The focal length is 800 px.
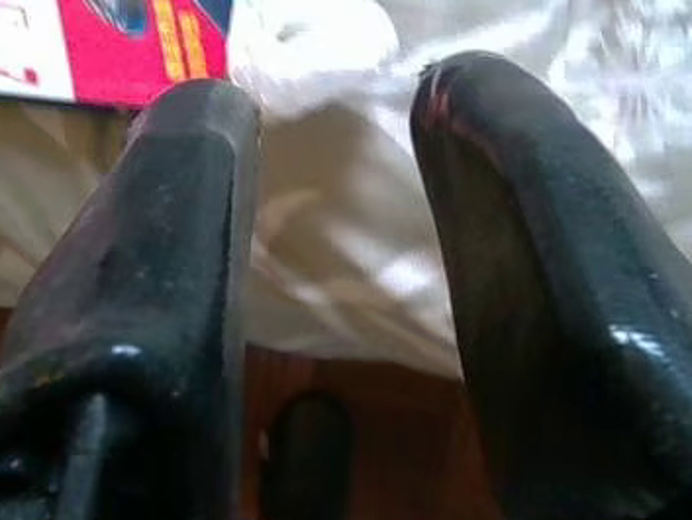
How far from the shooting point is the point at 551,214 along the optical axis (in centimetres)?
6.6

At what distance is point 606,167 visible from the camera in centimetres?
6.9

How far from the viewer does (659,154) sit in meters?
0.257

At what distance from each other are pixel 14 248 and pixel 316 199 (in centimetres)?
11.7

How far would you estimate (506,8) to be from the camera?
258 mm

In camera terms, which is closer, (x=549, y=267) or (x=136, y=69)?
(x=549, y=267)

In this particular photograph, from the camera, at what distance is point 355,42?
25.6cm

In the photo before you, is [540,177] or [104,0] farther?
[104,0]

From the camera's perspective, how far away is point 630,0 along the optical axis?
25.6cm

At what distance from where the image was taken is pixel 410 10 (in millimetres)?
257

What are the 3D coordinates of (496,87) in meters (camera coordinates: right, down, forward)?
(0.015, -0.018, 0.080)

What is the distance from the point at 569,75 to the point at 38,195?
188 millimetres

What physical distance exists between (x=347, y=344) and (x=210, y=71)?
0.114 metres

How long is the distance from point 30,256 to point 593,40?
214 millimetres

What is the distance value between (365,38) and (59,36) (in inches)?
3.96

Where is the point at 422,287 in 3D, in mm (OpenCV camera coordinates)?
(26, 9, 274)

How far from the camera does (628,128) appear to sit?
0.845ft

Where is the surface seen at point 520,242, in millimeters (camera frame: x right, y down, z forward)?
(15, -2, 68)

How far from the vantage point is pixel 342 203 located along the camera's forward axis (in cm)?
26.2
